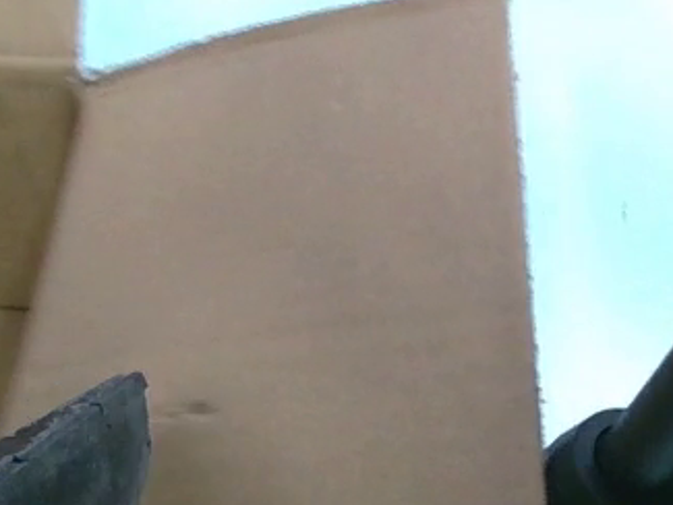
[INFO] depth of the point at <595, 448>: 127 millimeters
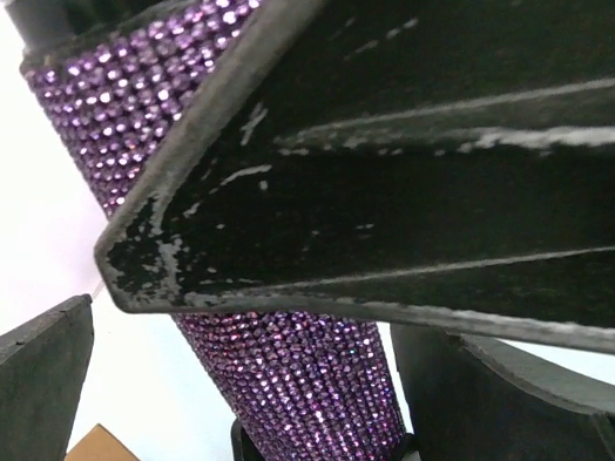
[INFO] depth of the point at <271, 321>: 92 millimeters
